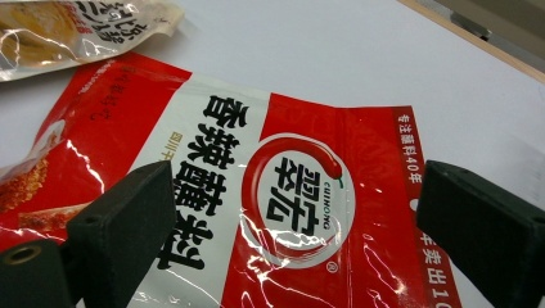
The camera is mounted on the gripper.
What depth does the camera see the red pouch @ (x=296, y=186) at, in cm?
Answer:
15.8 centimeters
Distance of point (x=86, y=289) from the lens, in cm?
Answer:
6.0 centimeters
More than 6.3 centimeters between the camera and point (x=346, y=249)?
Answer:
Yes
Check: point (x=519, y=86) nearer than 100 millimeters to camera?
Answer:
No
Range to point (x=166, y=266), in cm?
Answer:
11.7 centimeters
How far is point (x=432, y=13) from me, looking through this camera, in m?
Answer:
0.410 meters
